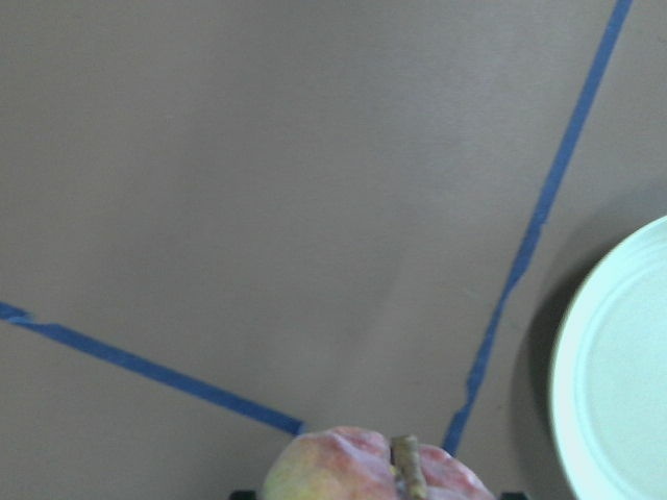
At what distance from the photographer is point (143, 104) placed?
0.293m

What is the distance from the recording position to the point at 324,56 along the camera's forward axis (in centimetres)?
30.0

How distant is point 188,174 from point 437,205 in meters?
0.154

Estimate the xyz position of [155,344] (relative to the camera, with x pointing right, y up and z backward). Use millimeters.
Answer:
(-106, -57, -287)

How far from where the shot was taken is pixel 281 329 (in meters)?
0.291

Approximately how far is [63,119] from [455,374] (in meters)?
0.284

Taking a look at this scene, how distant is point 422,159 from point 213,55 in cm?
14.4

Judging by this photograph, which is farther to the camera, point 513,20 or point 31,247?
point 513,20

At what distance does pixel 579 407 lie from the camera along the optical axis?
0.288 meters

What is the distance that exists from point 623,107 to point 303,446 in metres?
0.297

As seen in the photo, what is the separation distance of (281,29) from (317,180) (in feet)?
0.318

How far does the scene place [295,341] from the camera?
0.291 m

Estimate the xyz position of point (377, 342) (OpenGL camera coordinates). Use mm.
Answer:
(26, -57, -293)

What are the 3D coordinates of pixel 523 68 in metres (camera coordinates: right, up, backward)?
(0.120, 0.114, -0.306)

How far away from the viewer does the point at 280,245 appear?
293 millimetres

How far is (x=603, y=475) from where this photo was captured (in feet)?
0.941

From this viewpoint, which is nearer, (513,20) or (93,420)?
(93,420)

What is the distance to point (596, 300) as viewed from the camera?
29.0cm

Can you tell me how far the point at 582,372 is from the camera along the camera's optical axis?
0.948 ft

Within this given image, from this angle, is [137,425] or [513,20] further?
[513,20]

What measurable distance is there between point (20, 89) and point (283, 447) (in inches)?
10.55
